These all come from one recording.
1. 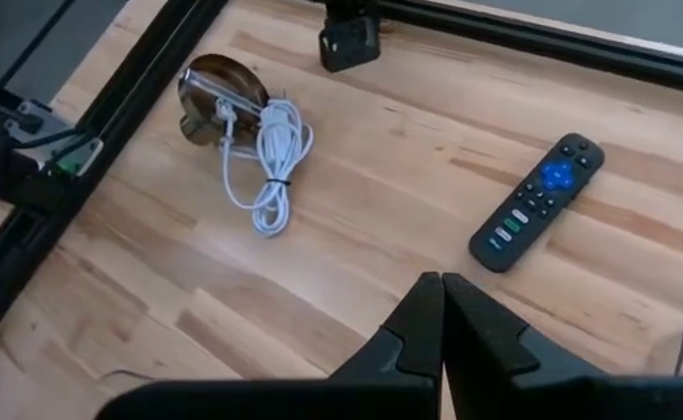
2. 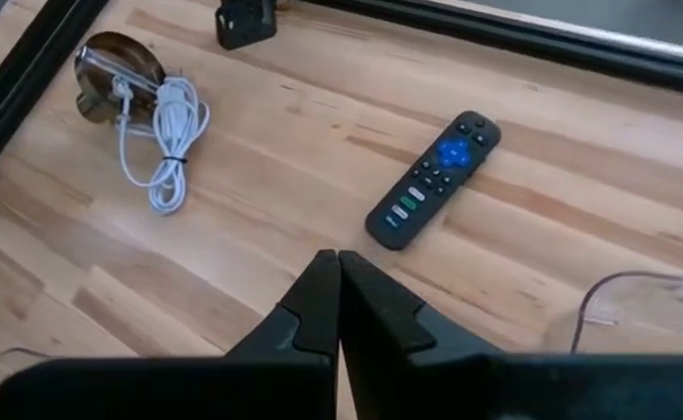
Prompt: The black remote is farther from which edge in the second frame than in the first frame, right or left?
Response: Right

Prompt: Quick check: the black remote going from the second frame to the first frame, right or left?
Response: Right

